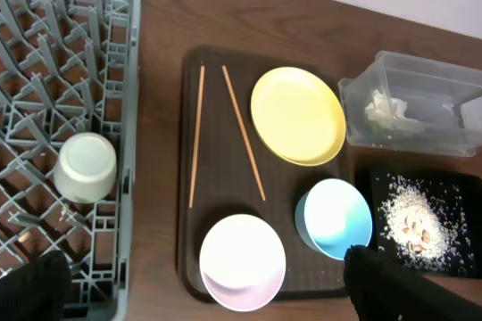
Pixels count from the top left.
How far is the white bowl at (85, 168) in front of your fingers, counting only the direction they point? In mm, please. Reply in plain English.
For the fingertips to be even with the white bowl at (85, 168), the arm must advance 197 mm.
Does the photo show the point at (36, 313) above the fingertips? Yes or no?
No.
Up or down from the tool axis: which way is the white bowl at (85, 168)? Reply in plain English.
To aim directly at the white bowl at (85, 168), the end effector must shift, in its own frame, down.
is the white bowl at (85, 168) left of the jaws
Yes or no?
Yes
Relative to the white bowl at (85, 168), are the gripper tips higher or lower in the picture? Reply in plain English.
The gripper tips are lower in the picture.
